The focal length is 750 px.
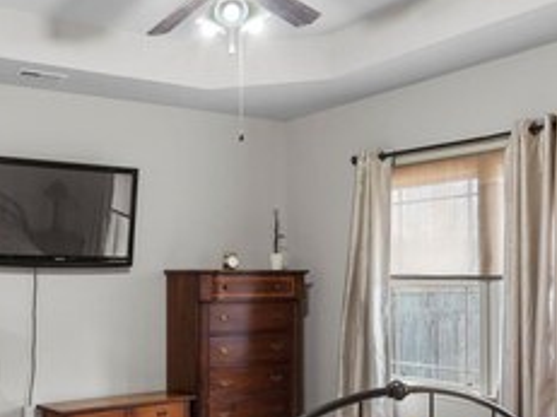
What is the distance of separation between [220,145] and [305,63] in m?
1.08

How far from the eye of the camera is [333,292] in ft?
18.9

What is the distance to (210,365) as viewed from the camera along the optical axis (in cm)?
516

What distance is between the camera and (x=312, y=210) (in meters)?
6.01

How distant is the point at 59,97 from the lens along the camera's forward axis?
16.6ft

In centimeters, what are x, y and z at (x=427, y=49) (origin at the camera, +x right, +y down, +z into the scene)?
(80, -88, 458)

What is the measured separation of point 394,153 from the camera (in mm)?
5322

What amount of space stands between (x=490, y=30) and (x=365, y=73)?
926mm

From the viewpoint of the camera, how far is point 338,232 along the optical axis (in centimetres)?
577

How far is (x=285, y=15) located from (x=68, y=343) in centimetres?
272

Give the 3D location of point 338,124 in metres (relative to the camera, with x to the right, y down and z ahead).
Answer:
(0.40, -0.61, 5.86)

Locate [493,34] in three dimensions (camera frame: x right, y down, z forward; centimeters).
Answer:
(109, -90, 438)

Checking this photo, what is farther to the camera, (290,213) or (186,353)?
(290,213)

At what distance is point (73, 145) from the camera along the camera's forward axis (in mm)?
5094

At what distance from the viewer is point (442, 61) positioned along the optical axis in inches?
190

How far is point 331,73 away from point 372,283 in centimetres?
142

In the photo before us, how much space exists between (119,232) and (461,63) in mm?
2416

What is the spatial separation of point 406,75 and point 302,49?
682mm

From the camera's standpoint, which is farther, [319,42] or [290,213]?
[290,213]

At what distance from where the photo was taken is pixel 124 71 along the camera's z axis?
189 inches
